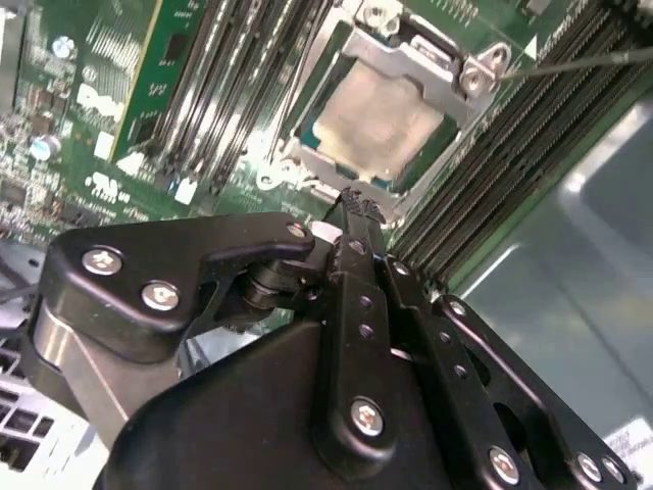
1. From the camera, how far is the surface at (35, 349)? I need it in cm. Use a full sentence.
Seen from the camera, the surface at (35, 349) lies at a depth of 7.4 centimetres.
2. What's the distance from my viewpoint to the surface at (583, 394)? I need it in cm. Use a full sentence.
The distance from the camera to the surface at (583, 394) is 13.9 centimetres.
3. Find which of the surface at (650, 258) and the surface at (101, 326) lies farther from the camera. Use a full sentence.
Ranking the surface at (650, 258) and the surface at (101, 326) by depth, the farther comes out as the surface at (650, 258).
